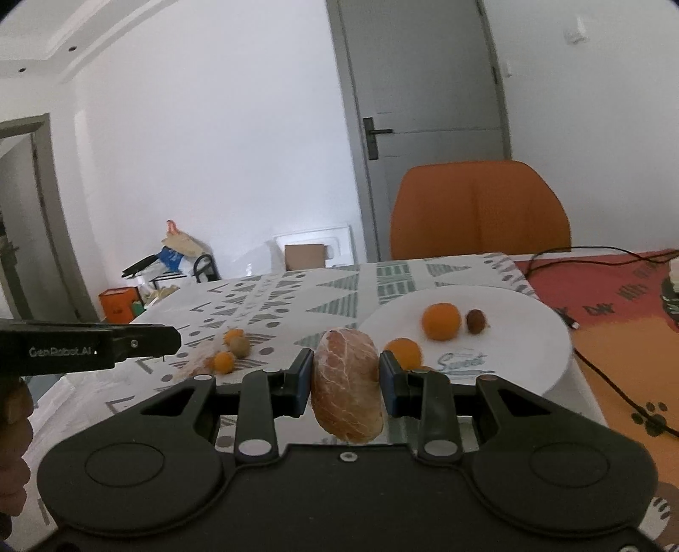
Query: Is the large orange at pixel (441, 319) small enough across to fit a 2 centimeters opening? Return a boolean.
Result: false
Query: Compute the depth of the large orange at pixel (441, 319) in camera coordinates. In cm, please.
Result: 31.4 centimeters
